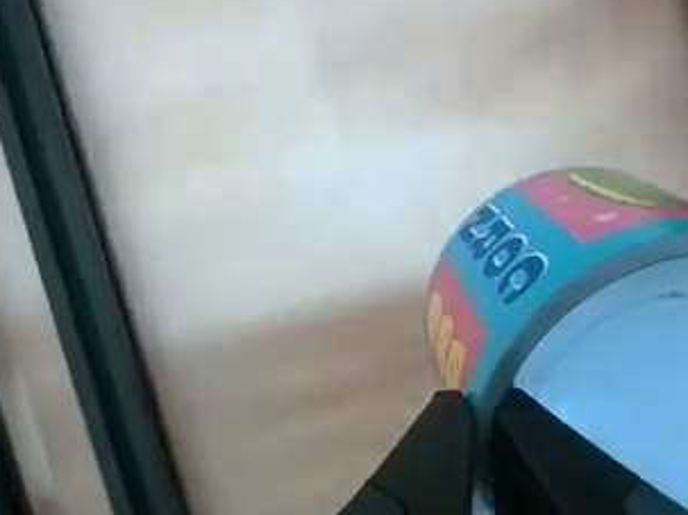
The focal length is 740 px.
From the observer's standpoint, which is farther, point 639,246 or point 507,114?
point 507,114

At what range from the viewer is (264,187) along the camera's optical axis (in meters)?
0.271

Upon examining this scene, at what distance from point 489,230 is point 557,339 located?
0.87 inches

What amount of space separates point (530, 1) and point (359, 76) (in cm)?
6.9

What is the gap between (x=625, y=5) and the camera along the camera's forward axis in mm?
271

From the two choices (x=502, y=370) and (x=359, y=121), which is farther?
(x=359, y=121)

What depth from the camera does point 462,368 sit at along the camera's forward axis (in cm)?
10.8

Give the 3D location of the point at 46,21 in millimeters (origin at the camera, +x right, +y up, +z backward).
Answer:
(-105, 83, -275)

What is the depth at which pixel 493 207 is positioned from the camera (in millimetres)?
129

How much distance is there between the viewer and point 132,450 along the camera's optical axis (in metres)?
0.255

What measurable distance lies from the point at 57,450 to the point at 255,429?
0.071 metres

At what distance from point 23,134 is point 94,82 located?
0.032 m

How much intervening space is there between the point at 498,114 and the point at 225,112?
0.325ft

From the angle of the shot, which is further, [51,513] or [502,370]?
[51,513]

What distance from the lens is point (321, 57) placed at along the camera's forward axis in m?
0.272

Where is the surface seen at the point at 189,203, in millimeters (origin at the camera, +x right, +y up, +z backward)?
(-55, 19, -272)

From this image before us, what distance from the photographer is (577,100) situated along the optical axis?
269 mm

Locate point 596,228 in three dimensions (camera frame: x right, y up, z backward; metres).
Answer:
(0.037, 0.004, -0.106)

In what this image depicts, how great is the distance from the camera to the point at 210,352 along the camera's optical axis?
0.270m

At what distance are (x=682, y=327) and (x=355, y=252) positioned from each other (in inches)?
6.46

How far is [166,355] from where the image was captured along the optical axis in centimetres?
27.0
